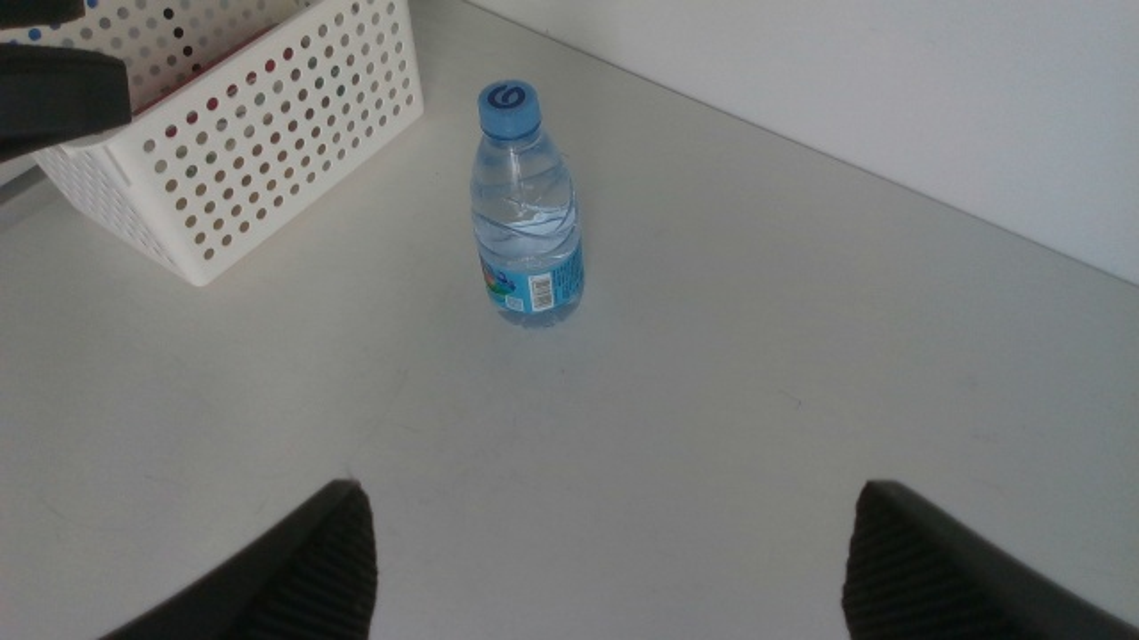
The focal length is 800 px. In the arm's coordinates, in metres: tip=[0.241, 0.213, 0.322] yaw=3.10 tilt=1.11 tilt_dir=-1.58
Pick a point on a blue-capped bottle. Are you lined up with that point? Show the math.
Blue-capped bottle: at (524, 198)
Spot straight below the gripper: below the picture
Error right in the picture: about -0.043 m
Error up in the picture: about 0.289 m
Picture right, in the arm's axes = (cos(yaw), sin(yaw)) = (cos(3.10), sin(3.10)) = (-0.999, 0.042)
Picture up, in the arm's axes = (-sin(yaw), cos(yaw)) = (-0.042, -0.999)
Move = error right * picture right + error up * picture up = -0.043 * (-0.999, 0.042) + 0.289 * (-0.042, -0.999) = (0.031, -0.291) m
Target = tip + move = (0.241, 0.213) + (0.031, -0.291) = (0.272, -0.078) m
Length of the move = sqrt(0.031^2 + (-0.291)^2) = 0.293 m
Lined up (within 0.02 m)? 0.293 >= 0.02, so no
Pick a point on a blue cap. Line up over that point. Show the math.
Blue cap: at (508, 98)
Spot straight below the gripper: below the picture
Error right in the picture: about -0.048 m
Error up in the picture: about 0.308 m
Picture right, in the arm's axes = (cos(yaw), sin(yaw)) = (cos(3.10), sin(3.10)) = (-0.999, 0.042)
Picture up, in the arm's axes = (-sin(yaw), cos(yaw)) = (-0.042, -0.999)
Move = error right * picture right + error up * picture up = -0.048 * (-0.999, 0.042) + 0.308 * (-0.042, -0.999) = (0.035, -0.310) m
Target = tip + move = (0.241, 0.213) + (0.035, -0.310) = (0.276, -0.097) m
Length of the move = sqrt(0.035^2 + (-0.310)^2) = 0.312 m
Lined up before moving (within 0.02 m)? 0.312 >= 0.02, so no
